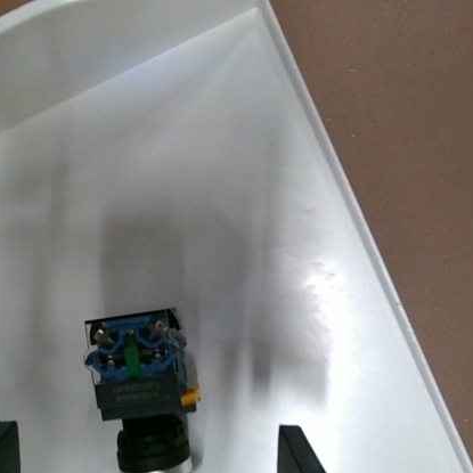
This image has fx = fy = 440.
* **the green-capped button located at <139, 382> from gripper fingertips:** 2.0 cm
